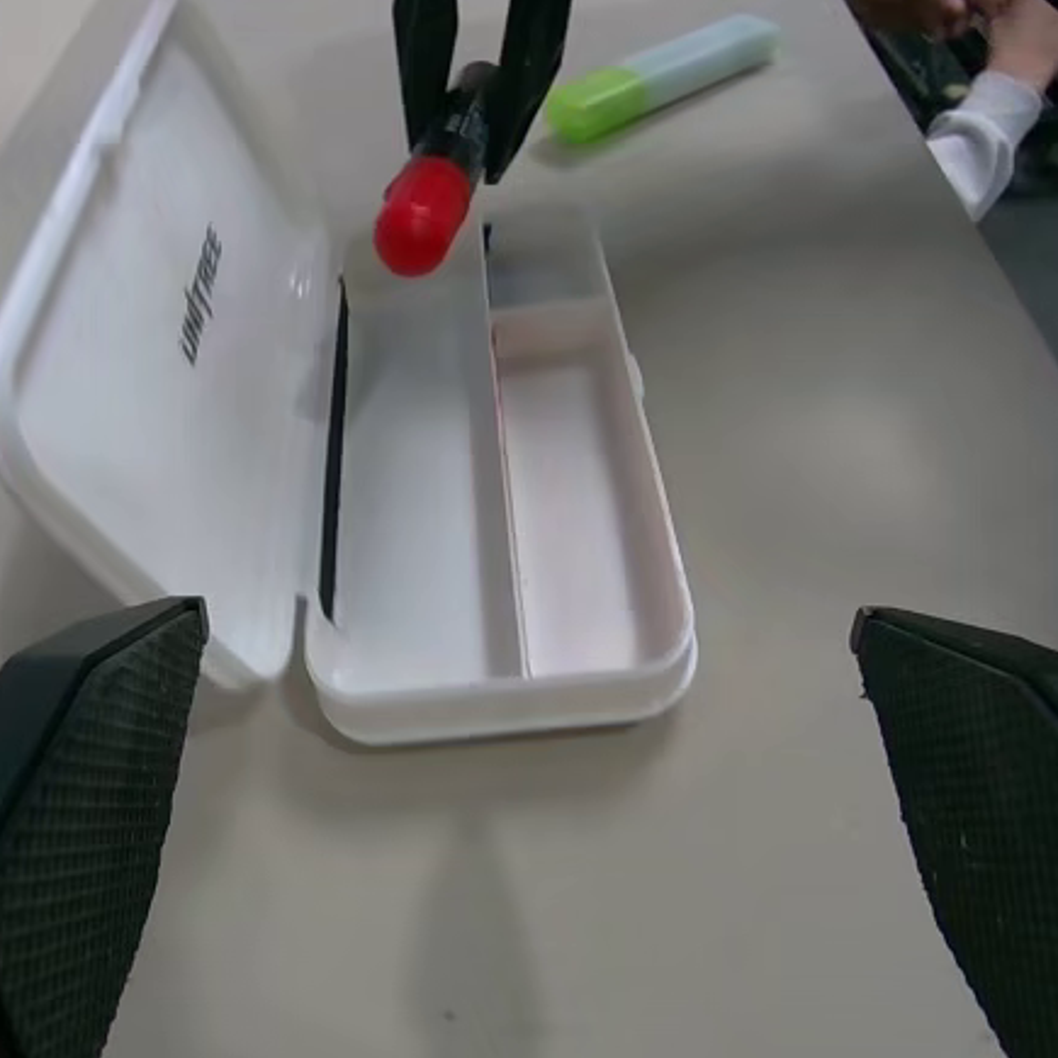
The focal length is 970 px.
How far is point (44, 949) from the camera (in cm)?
6.4
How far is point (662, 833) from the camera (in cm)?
19.1
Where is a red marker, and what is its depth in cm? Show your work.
Location: (429, 195)
Edge pixels: (412, 152), (474, 186)
Apparent size = √((474 - 412)² + (186 - 152)²) = 71 px
True size ≈ 1.7 cm
Distance = focal length × true size / apparent size = 970 × 1.7 / 71 = 23.2 cm
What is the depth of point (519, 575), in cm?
23.4
